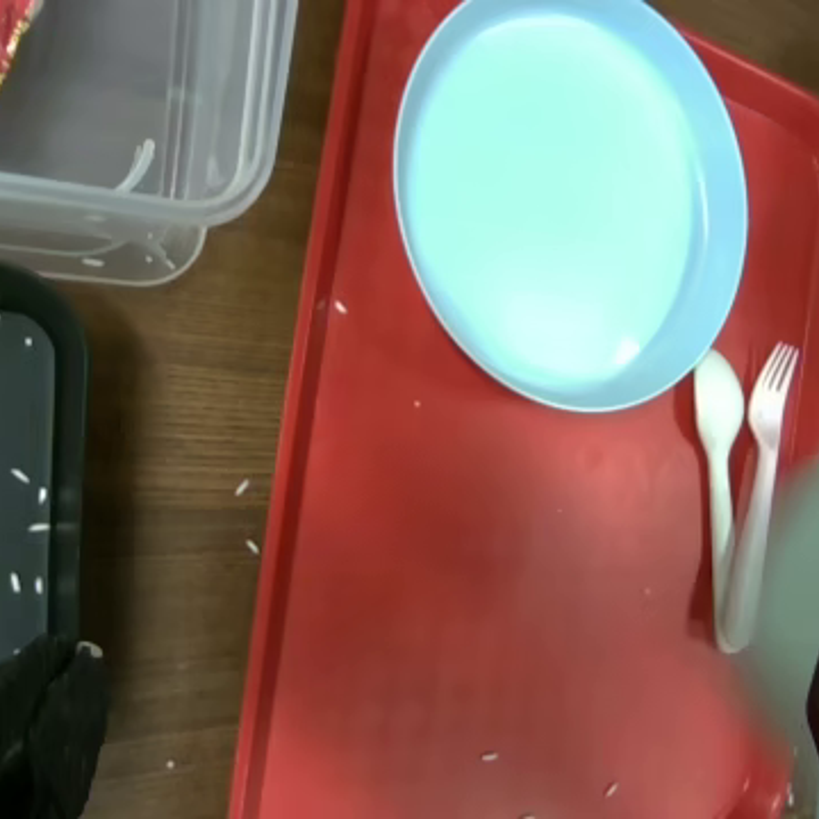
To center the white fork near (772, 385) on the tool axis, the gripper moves 16.6 centimetres right and 8.6 centimetres down.
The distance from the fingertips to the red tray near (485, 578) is 22.8 centimetres.
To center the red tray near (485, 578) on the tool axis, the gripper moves 1.2 centimetres right and 13.3 centimetres down.
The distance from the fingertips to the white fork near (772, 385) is 34.0 centimetres.
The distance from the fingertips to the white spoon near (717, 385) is 30.6 centimetres.
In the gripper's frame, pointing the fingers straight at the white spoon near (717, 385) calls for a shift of 13.0 centimetres right and 7.8 centimetres down.
